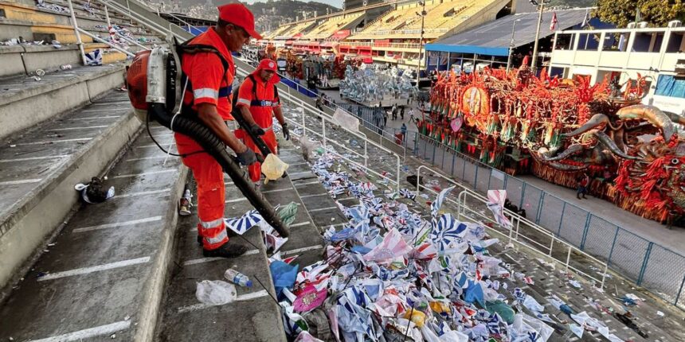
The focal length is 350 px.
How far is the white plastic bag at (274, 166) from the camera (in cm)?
321.3
